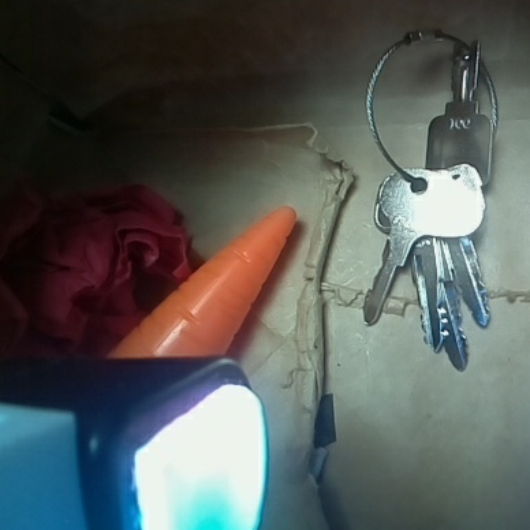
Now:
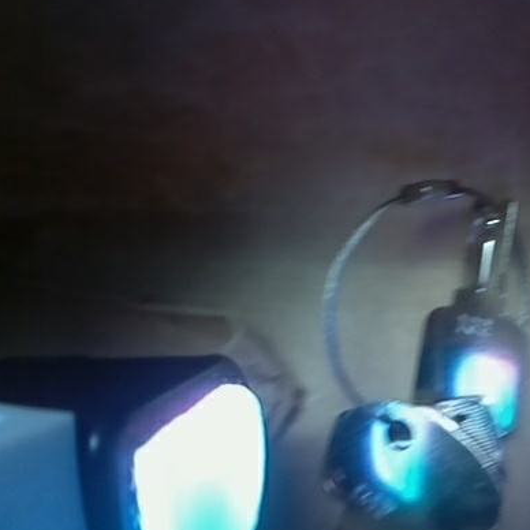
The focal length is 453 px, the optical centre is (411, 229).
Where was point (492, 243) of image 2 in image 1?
[468, 70]
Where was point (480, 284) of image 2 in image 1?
[462, 99]
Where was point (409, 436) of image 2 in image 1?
[425, 185]
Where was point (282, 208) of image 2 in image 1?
[327, 65]
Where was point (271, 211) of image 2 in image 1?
[320, 67]
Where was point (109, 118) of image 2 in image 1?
[218, 7]
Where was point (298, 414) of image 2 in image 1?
[354, 190]
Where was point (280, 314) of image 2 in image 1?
[335, 134]
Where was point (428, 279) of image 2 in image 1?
[428, 104]
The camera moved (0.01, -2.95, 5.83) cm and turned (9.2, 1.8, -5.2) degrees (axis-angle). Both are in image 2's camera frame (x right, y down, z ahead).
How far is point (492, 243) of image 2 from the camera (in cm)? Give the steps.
In image 1: (468, 70)
Lens distortion: small
With the camera's turn undone = (468, 70) rotated by (-9.2, -1.8, 5.2) degrees = (462, 153)
Shift in y = 153 - 243 = -90 px
Pixels from centre = 153 - 229 = -76 px
Depth = (focal length × move down - pixels from centre × move ahead) / shift = (453 × (-2.95) - (-76) × 5.83) / (-90) = (-1336.35 - (-443.08)) / (-90) = -893.27 / (-90) = 9.9 cm
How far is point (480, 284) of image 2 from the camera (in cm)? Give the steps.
In image 1: (462, 99)
Lens distortion: small
With the camera's turn undone = (462, 99) rotated by (-9.2, -1.8, 5.2) degrees = (454, 179)
Shift in y = 179 - 284 = -105 px
Pixels from centre = 179 - 229 = -50 px
Depth = (focal length × move down - pixels from centre × move ahead) / shift = (453 × (-2.95) - (-50) × 5.83) / (-105) = (-1336.35 - (-291.5)) / (-105) = -1044.85 / (-105) = 10.0 cm
